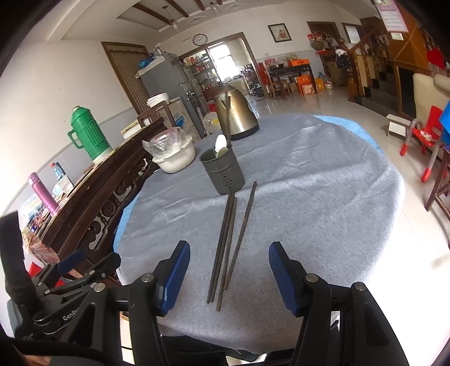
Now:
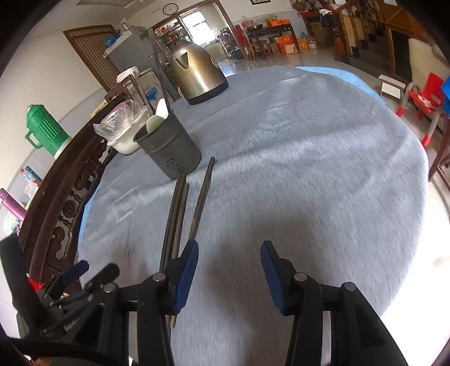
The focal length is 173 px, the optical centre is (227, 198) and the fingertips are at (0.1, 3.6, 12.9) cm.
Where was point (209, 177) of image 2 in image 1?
[253, 194]
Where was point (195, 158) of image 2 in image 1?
[241, 181]
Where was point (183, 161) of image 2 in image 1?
[234, 182]
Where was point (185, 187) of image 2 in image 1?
[235, 200]
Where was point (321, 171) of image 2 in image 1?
[326, 193]
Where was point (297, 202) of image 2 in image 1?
[310, 209]
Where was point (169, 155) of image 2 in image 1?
[227, 176]
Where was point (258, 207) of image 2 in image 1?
[287, 213]
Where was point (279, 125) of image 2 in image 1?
[300, 164]
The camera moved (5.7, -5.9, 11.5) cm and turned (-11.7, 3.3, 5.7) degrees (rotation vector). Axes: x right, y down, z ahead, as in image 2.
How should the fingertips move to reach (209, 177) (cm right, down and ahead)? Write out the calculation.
In image 1: (253, 194)
Lens distortion: small
Without the rotation = (253, 194) rotated by (11.7, -3.3, -5.7) degrees = (241, 156)
Disparity in x = 241 - 209 = 32 px
Pixels from centre = 241 - 227 = 14 px
Depth = (focal length * move right - pixels from centre * move ahead) / disparity = (173 * 5.7 - 14 * 11.5) / 32 = (986.1 - 161) / 32 = 825.1 / 32 = 25.8 cm
Right of the camera = (x - centre x) * depth / focal length = (209 - 227) * 25.8 / 173 = -2.7 cm
Down from the camera = (y - centre y) * depth / focal length = (177 - 198) * 25.8 / 173 = -3.1 cm
From the fingertips = (right, down, depth) - fingertips = (-2.7, -3.1, 25.8) - (0.1, 3.6, 12.9) = (-2.8, -6.7, 12.9) cm
Is that point where the fingertips would close? no
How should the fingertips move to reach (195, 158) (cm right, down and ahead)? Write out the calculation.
In image 1: (241, 181)
Lens distortion: small
Without the rotation = (241, 181) rotated by (11.7, -3.3, -5.7) degrees = (228, 143)
Disparity in x = 228 - 195 = 33 px
Pixels from centre = 228 - 227 = 1 px
Depth = (focal length * move right - pixels from centre * move ahead) / disparity = (173 * 5.7 - 1 * 11.5) / 33 = (986.1 - 11.5) / 33 = 974.6 / 33 = 29.5 cm
Right of the camera ≈ -5.6 cm
Down from the camera ≈ -7.0 cm
From the fingertips = (right, down, depth) - fingertips = (-5.6, -7.0, 29.5) - (0.1, 3.6, 12.9) = (-5.7, -10.6, 16.6) cm
Is that point where the fingertips would close? no
